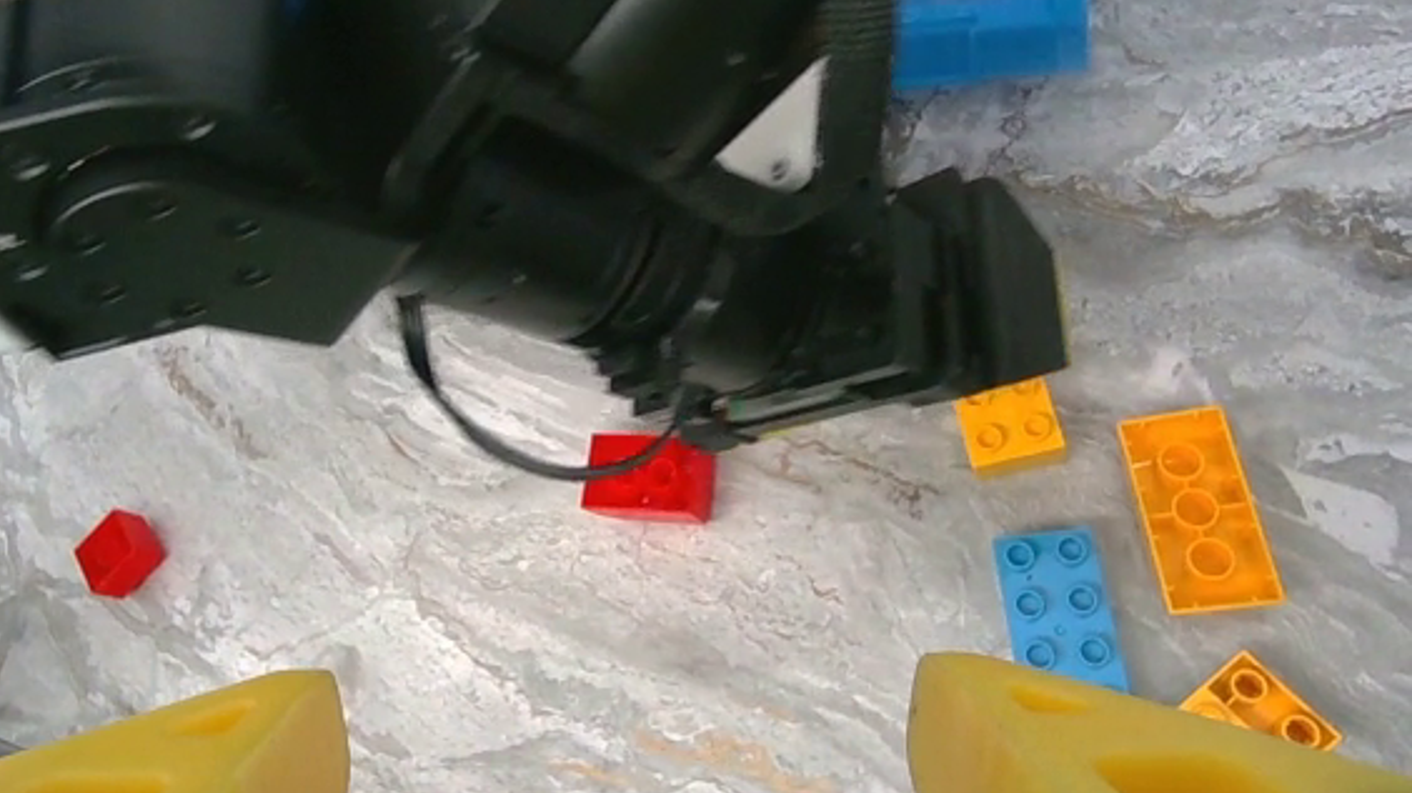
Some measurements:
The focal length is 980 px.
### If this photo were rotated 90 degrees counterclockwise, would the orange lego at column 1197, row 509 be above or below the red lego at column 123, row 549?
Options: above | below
above

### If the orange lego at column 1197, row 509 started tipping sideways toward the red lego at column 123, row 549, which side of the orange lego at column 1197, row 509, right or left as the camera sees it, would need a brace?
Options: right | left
left

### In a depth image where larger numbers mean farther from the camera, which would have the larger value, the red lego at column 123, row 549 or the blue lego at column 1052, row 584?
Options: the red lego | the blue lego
the red lego

